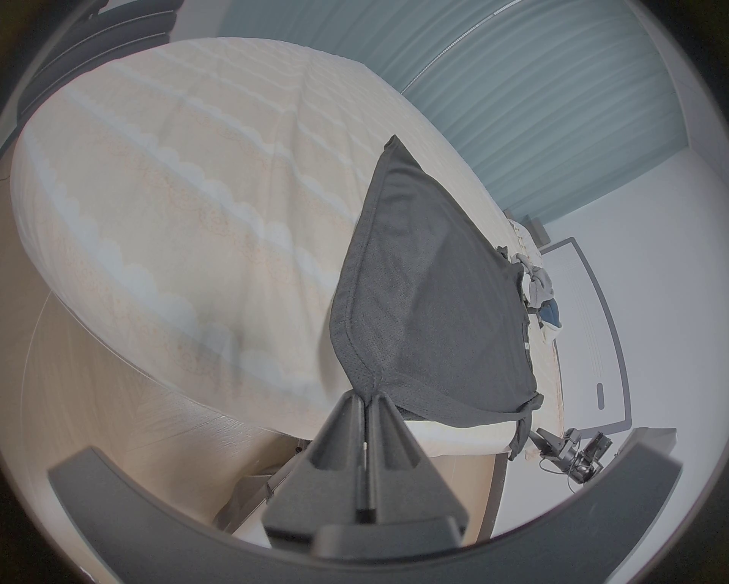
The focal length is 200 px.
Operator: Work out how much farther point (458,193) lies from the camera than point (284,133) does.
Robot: ~0.325 m
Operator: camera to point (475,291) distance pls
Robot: ~0.274 m
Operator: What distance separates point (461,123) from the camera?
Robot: ~1.043 m
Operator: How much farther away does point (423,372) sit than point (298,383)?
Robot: ~0.049 m
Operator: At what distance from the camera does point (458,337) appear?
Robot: ~0.208 m
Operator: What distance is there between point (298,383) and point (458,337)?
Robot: ~0.177 m
